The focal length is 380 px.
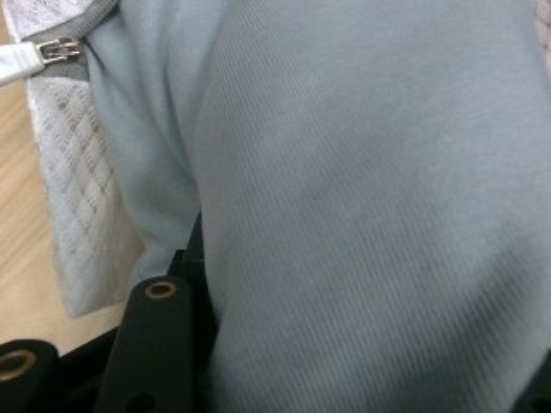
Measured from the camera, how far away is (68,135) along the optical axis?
0.331ft

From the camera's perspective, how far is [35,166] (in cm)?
15.6

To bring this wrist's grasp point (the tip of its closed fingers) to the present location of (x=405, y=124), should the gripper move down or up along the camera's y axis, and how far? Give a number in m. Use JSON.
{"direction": "up", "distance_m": 0.021}

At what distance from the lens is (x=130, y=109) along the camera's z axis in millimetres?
102

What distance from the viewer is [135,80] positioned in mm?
100

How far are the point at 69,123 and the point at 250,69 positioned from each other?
6.0 cm

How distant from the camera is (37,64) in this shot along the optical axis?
9.4 cm

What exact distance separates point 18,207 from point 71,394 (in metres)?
0.118

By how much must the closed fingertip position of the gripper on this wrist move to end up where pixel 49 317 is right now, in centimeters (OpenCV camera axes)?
(-9.4, 3.7, 2.9)

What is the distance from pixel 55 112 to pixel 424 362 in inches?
4.11

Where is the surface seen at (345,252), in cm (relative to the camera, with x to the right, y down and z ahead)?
(1.1, 0.7, 6.2)

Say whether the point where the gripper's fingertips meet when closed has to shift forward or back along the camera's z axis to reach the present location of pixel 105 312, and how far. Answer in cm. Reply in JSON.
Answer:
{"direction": "forward", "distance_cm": 2.8}

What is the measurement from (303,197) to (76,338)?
0.409 ft

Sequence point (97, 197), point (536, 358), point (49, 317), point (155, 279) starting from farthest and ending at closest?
1. point (49, 317)
2. point (97, 197)
3. point (155, 279)
4. point (536, 358)

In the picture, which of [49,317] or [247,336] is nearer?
[247,336]

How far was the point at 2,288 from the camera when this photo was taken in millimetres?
144

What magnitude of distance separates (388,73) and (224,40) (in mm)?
33

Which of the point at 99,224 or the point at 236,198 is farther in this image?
the point at 99,224

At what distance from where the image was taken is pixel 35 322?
142 millimetres

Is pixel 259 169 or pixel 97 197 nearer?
pixel 259 169

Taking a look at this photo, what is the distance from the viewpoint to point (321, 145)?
6.7 centimetres

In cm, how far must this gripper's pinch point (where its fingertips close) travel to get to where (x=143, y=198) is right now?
4.4

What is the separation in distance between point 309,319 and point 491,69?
0.176 ft

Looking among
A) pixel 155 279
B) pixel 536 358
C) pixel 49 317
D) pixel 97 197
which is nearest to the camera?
pixel 536 358

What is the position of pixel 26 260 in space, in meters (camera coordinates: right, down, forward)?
(-0.102, 0.022, 0.147)

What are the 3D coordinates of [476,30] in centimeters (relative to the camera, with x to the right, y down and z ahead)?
(3.6, -3.2, 7.0)

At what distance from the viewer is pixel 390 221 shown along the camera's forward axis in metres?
0.061
